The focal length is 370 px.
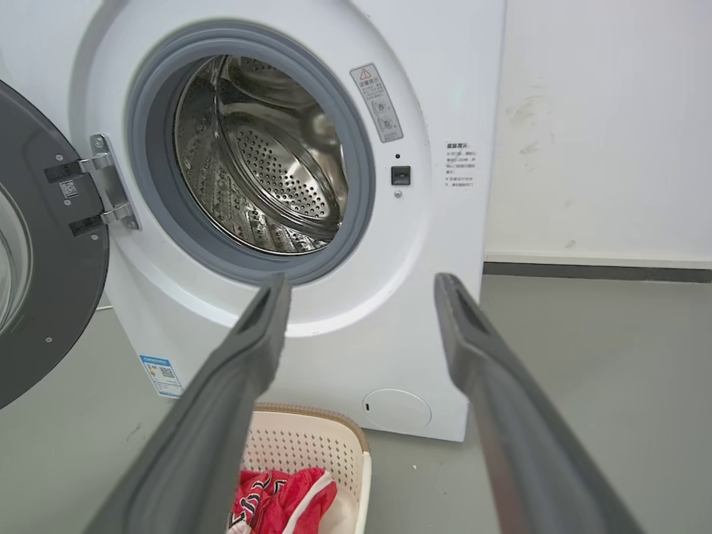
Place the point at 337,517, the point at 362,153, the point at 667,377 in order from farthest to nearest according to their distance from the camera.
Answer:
the point at 667,377 → the point at 337,517 → the point at 362,153

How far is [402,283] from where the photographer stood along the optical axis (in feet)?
1.566

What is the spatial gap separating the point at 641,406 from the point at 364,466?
0.562 meters

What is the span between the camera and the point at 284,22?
370 millimetres

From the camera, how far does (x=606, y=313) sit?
0.904 meters

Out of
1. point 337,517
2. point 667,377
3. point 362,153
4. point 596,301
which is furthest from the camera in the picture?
point 596,301

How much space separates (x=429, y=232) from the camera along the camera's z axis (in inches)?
17.02

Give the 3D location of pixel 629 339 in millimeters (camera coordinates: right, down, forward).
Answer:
(616, 163, 821)

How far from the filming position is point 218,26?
15.25 inches

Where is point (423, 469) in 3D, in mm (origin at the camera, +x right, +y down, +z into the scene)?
(111, 338, 614)

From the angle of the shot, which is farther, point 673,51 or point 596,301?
point 596,301

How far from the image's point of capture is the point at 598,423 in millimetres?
655

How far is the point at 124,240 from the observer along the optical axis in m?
0.573

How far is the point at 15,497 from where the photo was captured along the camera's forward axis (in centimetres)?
62.4

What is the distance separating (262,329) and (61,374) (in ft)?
3.606

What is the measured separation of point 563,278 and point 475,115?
86.2 cm

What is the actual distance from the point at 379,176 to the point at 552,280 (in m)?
0.824

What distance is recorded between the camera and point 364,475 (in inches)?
17.67

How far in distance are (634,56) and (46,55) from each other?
1.037 metres

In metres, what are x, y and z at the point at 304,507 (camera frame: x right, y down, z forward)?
(-0.070, 0.326, 0.498)

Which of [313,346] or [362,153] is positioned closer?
[362,153]

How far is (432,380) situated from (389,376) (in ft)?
0.214

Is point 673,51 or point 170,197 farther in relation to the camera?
point 673,51
